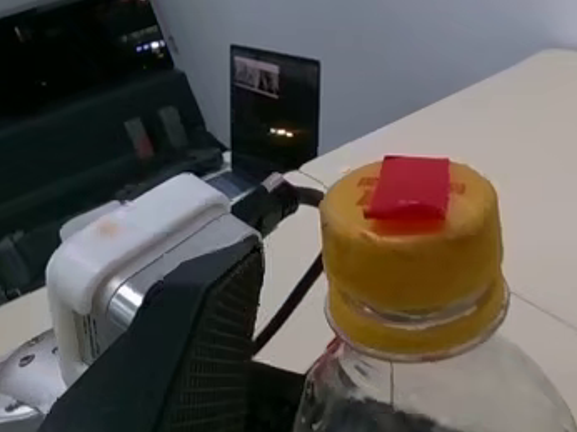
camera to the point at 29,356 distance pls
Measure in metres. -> 0.228 metres
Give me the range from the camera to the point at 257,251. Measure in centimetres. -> 9.1 centimetres
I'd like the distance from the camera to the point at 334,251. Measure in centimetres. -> 9.3 centimetres
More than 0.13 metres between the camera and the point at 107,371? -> No
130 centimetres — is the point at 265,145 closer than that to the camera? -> Yes
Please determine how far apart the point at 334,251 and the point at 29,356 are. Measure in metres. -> 0.168 metres
